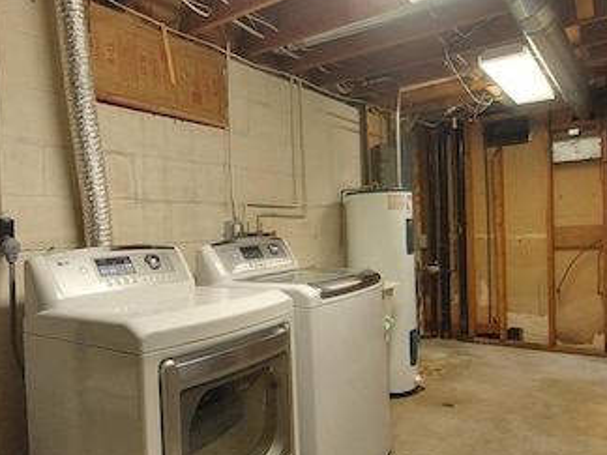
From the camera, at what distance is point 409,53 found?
338 cm

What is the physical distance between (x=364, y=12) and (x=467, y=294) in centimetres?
354

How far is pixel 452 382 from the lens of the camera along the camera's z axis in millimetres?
3727

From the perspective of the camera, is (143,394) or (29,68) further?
(29,68)

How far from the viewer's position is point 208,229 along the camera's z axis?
257 centimetres

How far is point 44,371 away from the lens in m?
1.48

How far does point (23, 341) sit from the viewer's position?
64.0 inches

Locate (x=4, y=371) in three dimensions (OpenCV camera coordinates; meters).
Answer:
(-1.10, 0.53, 1.68)

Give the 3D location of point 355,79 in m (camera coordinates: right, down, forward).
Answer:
(0.38, -1.14, 3.76)

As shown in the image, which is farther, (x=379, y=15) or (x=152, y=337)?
(x=379, y=15)

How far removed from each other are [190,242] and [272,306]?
1.00m

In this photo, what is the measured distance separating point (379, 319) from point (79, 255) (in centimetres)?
140

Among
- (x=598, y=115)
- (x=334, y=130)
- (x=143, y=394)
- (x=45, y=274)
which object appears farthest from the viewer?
(x=598, y=115)

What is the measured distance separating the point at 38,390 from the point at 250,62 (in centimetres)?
218

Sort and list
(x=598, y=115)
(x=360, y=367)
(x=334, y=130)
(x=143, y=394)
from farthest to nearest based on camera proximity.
1. (x=598, y=115)
2. (x=334, y=130)
3. (x=360, y=367)
4. (x=143, y=394)

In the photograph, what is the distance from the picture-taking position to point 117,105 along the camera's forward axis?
212cm

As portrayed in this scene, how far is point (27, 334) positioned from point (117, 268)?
37cm

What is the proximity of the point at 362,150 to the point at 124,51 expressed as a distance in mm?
2464

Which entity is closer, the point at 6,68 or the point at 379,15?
the point at 6,68

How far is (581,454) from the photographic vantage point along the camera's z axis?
255 cm

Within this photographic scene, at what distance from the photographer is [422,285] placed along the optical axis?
5.30m

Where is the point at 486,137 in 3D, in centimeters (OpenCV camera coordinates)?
(186, -92, 507)

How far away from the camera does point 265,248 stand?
8.46 feet
